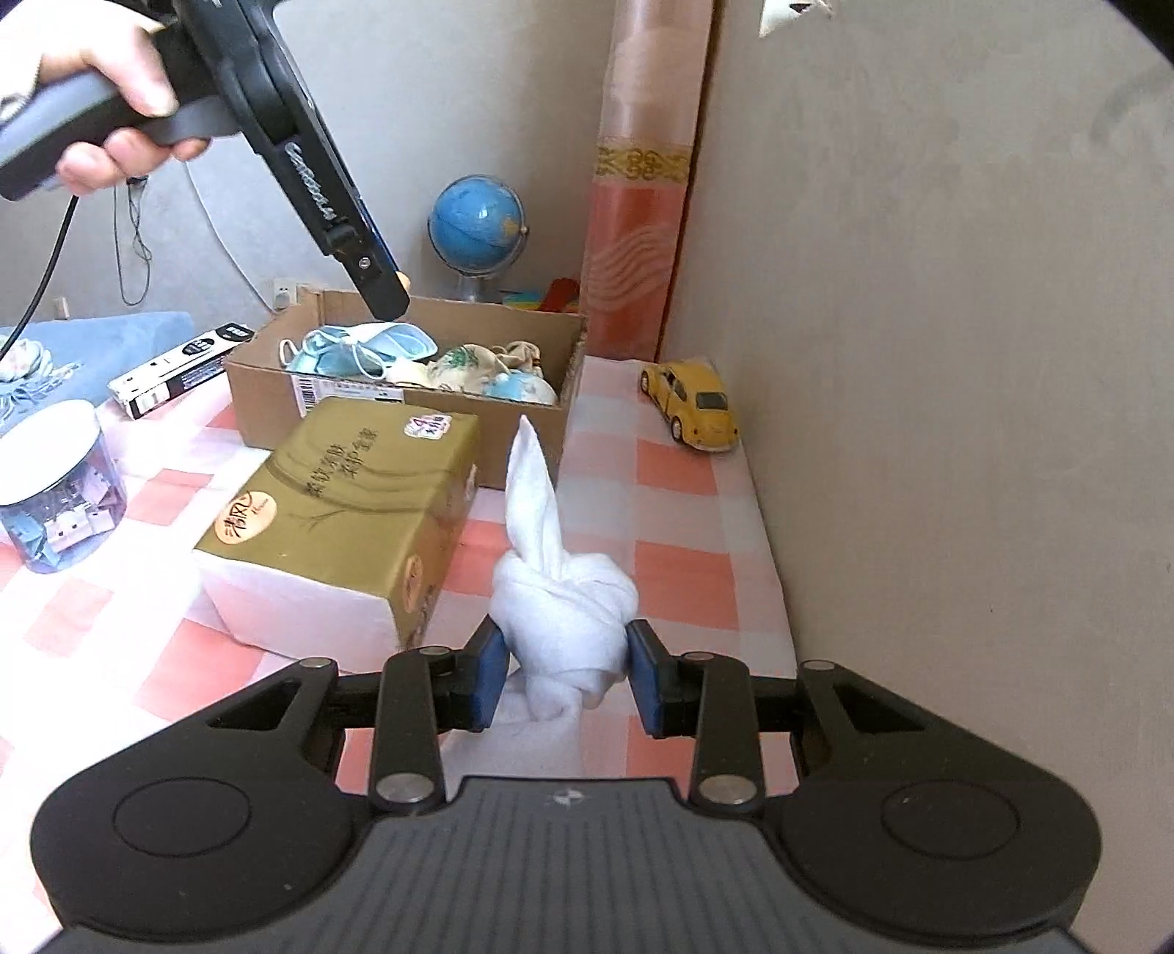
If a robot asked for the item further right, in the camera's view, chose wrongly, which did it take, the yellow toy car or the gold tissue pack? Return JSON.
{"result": "the gold tissue pack"}
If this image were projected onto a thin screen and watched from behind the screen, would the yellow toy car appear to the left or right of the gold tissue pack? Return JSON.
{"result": "left"}
